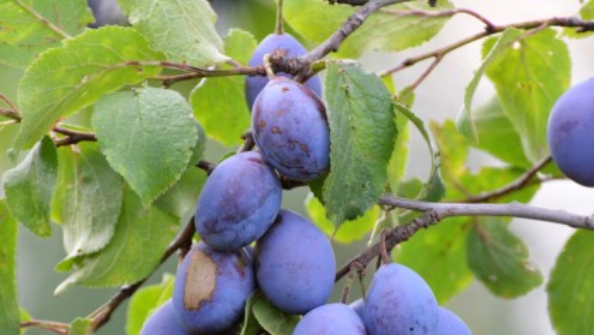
Camera distance of the spot at pixel (37, 149)? Answer: ~53.3 cm.
Checking: how far is the spot at pixel (366, 115) from the blue plum at (587, 133)? Answer: ~9.8 cm.
What's the camera depth reading for the blue plum at (587, 133)? Answer: ~57.4 cm.
I want to know how far the spot at pixel (366, 115) is from the camera. Answer: ~51.7 cm.
Need depth of the spot at pixel (28, 184) from the camera. Answer: ~53.0 cm.
Find the distance between the spot at pixel (219, 64) and the spot at pixel (37, 149). Answer: ~6.8 cm.
Along the viewing direction, how far away is the spot at pixel (219, 64)? Answer: ~54.8 cm.
